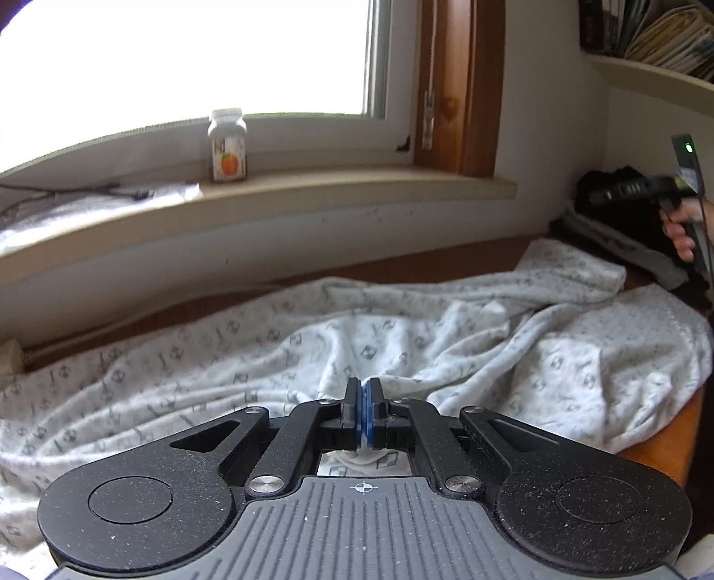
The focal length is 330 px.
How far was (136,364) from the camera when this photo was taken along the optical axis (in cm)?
22.1

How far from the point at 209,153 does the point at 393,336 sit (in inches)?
11.30

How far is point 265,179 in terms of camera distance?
1.085 ft

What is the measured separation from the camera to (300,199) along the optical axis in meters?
0.30

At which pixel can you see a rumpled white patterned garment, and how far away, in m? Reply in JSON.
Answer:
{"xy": [358, 340], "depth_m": 0.263}

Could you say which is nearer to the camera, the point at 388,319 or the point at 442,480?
the point at 442,480

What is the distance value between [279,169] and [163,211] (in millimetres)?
206

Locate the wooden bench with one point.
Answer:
(664, 446)

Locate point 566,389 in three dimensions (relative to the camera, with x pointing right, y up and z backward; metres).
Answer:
(0.144, -0.058, -0.200)

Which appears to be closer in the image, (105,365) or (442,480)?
(442,480)

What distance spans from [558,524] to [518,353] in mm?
213

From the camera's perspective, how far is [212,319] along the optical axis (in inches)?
10.86

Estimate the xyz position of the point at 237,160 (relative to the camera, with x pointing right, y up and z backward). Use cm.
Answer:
(-13.8, 16.0, -31.7)

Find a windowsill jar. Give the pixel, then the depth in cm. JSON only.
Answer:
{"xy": [228, 145], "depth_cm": 30.5}

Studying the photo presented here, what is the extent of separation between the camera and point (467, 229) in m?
0.51

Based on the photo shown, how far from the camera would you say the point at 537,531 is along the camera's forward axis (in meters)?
0.04

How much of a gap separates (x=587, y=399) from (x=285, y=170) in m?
0.41

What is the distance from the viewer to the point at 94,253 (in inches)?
8.28

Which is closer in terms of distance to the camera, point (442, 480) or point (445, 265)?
point (442, 480)

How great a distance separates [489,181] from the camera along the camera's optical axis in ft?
1.45
